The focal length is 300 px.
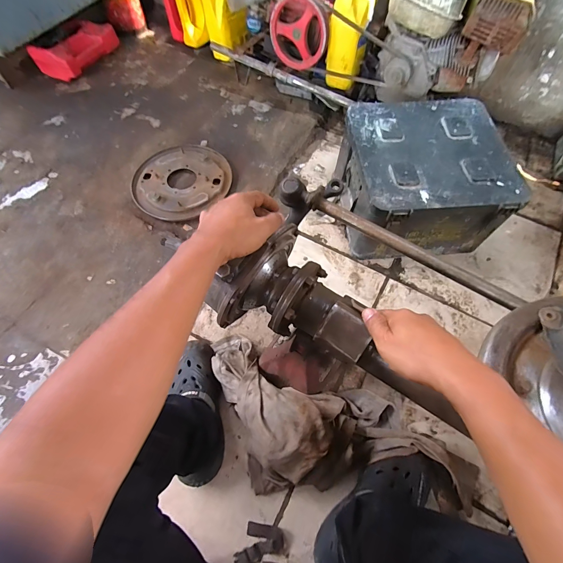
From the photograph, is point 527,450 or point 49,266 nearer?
point 527,450

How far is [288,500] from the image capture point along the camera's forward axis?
597mm

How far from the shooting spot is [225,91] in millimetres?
1106

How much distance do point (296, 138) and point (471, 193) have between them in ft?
1.876

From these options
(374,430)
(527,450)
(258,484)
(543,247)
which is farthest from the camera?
(543,247)

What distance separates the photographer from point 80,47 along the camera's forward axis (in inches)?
39.51

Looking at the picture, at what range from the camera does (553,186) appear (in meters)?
0.944

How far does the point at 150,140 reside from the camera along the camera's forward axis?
99.8cm

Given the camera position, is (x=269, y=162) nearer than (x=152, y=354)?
No

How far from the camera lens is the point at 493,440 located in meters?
0.232

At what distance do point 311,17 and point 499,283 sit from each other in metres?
0.897

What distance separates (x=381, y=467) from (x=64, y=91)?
1.464m

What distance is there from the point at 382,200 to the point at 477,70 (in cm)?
52.1

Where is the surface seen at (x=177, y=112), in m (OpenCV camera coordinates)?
(-0.363, -0.590, 1.053)

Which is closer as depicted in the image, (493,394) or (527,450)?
(527,450)

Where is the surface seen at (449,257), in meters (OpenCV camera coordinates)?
(0.477, -0.067, 0.853)

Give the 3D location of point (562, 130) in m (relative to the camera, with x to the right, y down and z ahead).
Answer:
(0.913, -0.492, 0.979)

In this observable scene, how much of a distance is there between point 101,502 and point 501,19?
3.531 ft

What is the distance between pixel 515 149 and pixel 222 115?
1.013 m

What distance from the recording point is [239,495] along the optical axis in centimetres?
60.0

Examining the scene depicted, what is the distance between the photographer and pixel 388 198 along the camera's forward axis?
2.203 feet

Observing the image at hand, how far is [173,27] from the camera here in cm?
111.8

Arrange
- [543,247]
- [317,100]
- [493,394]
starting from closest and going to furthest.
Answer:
1. [493,394]
2. [543,247]
3. [317,100]
